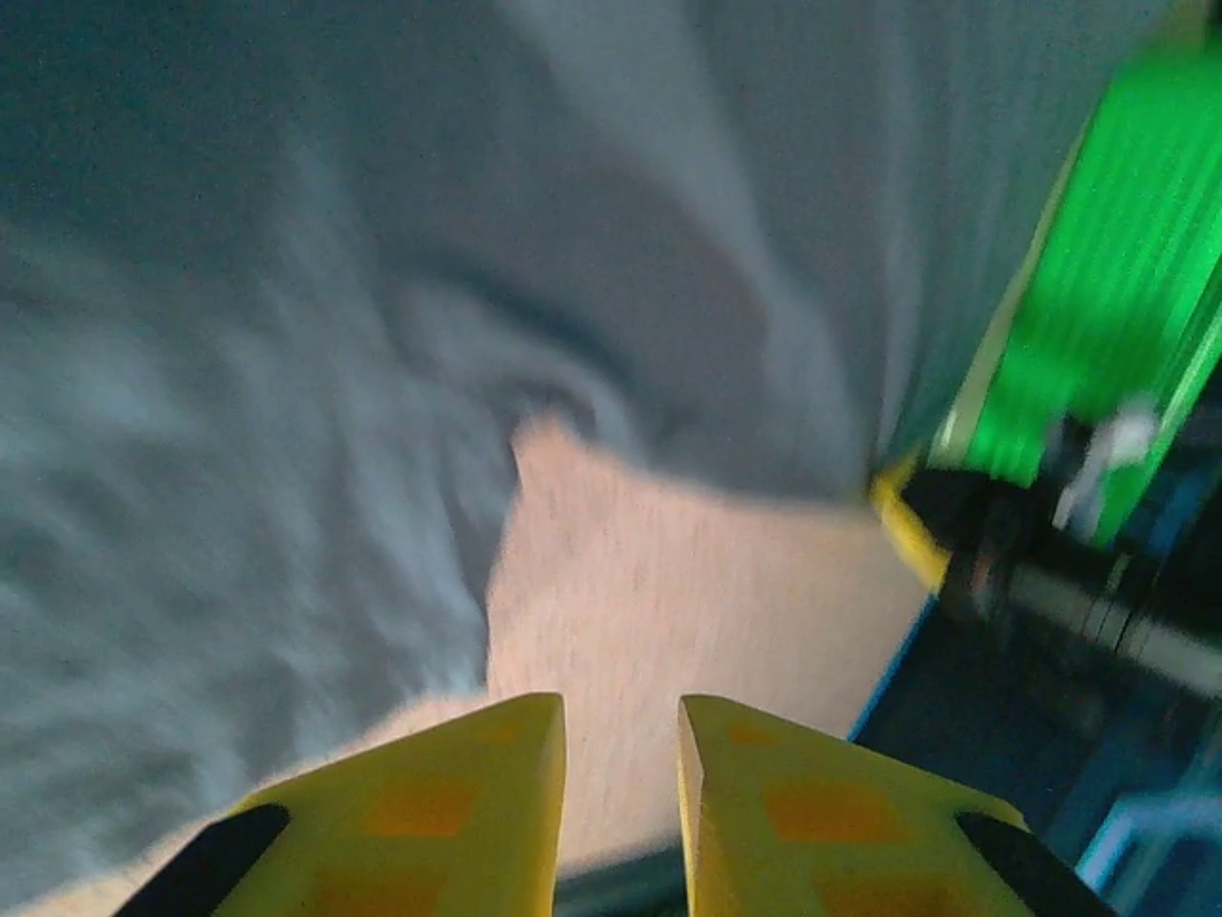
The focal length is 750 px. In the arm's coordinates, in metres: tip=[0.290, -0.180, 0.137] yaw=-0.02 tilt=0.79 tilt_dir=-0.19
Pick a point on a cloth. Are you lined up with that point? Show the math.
Cloth: at (325, 239)
Spot straight below the gripper: (233, 389)
Error right in the picture ≈ 0.028 m
Error up in the picture ≈ 0.029 m
Picture right, in the arm's axes = (cos(yaw), sin(yaw)) = (cos(-0.02), sin(-0.02)) = (1.000, -0.020)
Picture up, in the arm's axes = (-sin(yaw), cos(yaw)) = (0.020, 1.000)
Move = error right × picture right + error up × picture up = 0.028 × (1.000, -0.020) + 0.029 × (0.020, 1.000) = (0.029, 0.028) m
Target = tip + move = (0.290, -0.180) + (0.029, 0.028) = (0.319, -0.152) m
Distance to move = √(0.029² + 0.028²) = 0.040 m
Lined up (within 0.02 m)? 0.040 ≥ 0.02, so no
